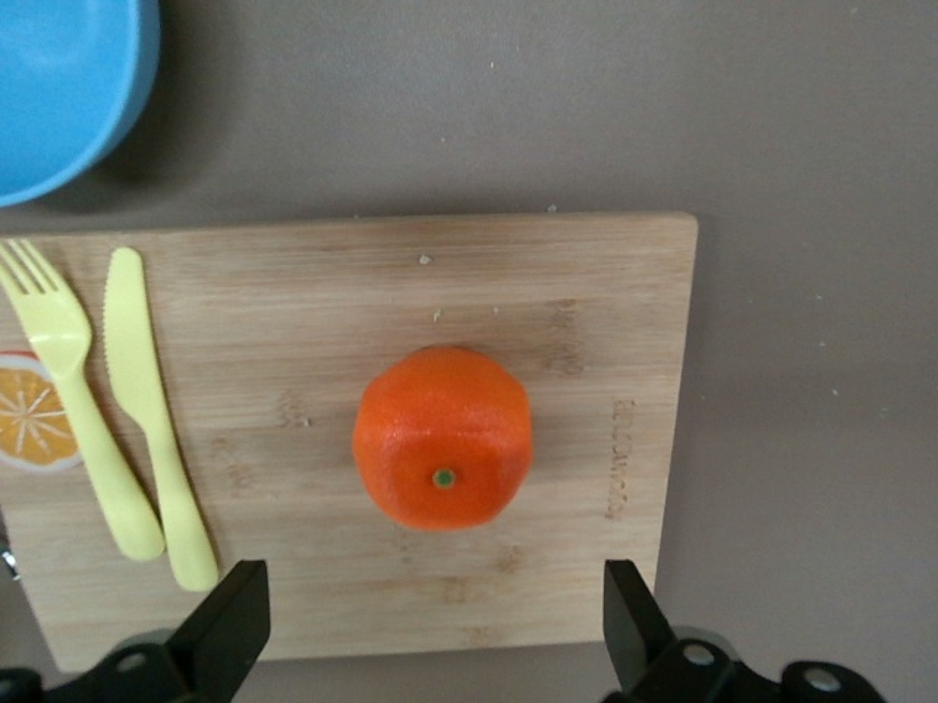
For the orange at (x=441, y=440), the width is 6.8 cm.
